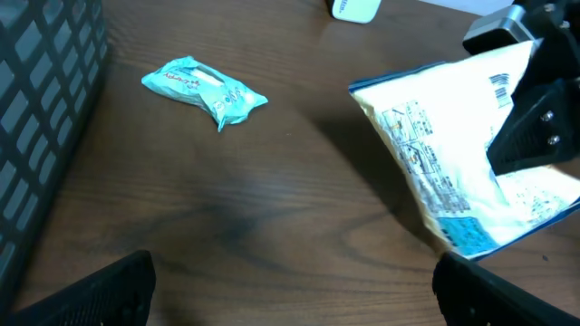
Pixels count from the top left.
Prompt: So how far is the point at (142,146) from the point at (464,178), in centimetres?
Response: Looks like 30.5 cm.

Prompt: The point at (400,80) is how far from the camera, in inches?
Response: The camera is 9.3 in from the point at (400,80).

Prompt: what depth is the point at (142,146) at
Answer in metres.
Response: 0.305 m.

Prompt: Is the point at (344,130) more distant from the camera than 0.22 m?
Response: yes

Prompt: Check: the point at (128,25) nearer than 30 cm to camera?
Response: no

